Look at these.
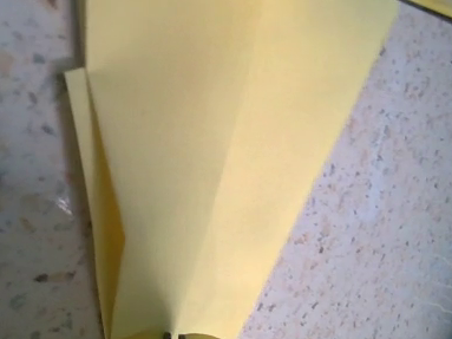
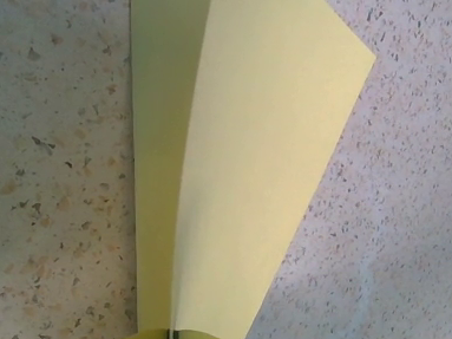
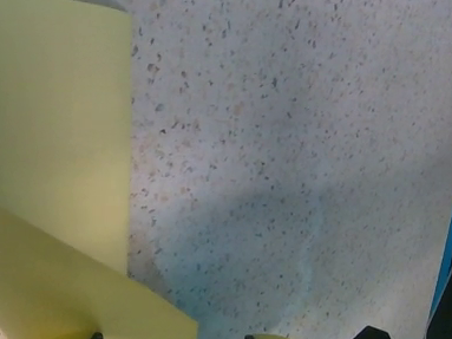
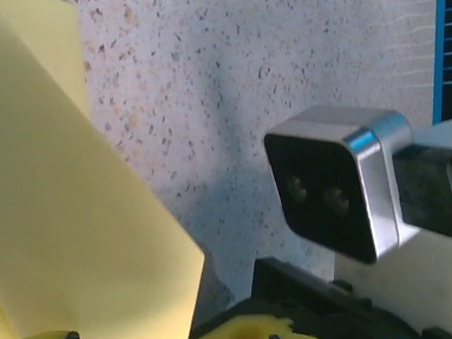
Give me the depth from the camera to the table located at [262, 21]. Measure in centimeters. 22.2
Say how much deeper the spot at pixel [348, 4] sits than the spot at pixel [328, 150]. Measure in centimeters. 18.3
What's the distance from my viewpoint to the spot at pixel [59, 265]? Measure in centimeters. 10.7
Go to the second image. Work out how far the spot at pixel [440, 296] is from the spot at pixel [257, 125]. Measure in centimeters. 27.0
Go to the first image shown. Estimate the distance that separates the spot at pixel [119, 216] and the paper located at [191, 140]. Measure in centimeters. 1.9
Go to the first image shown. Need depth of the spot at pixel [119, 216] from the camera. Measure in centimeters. 7.5
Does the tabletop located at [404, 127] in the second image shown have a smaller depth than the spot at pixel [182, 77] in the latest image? no
